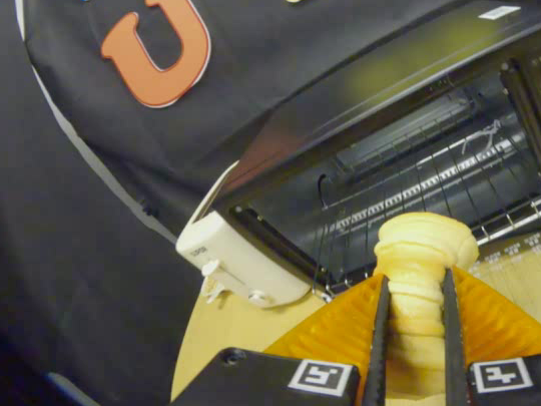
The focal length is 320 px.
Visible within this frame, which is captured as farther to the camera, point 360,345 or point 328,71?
point 328,71

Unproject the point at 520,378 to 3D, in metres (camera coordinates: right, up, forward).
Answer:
(0.046, -0.051, 0.047)

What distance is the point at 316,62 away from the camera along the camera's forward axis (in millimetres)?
557

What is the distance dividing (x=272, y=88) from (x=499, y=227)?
0.52 meters

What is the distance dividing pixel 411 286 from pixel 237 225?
0.606 feet

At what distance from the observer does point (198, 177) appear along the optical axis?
0.78 m

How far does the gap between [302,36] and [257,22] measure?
102 mm

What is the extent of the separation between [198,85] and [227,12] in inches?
7.22

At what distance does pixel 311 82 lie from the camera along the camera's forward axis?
1.899 feet

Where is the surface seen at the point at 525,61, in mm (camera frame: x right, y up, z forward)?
(151, 101, 134)

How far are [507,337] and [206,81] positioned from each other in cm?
69.5

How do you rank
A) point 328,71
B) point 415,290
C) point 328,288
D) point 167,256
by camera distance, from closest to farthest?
point 415,290 < point 328,288 < point 328,71 < point 167,256

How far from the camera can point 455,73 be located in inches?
6.15

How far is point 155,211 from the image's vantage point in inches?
35.59

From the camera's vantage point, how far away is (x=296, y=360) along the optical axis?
0.08 m

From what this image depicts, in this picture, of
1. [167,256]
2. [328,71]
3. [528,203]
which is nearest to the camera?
[528,203]

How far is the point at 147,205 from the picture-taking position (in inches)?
35.46

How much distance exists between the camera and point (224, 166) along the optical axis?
74.2 centimetres

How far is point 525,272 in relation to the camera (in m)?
0.20

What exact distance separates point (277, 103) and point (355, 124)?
1.495 ft

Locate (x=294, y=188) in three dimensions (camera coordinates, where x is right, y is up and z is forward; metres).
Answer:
(0.026, 0.017, 0.350)

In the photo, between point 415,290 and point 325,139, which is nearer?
point 415,290

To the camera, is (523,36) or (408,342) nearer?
(408,342)
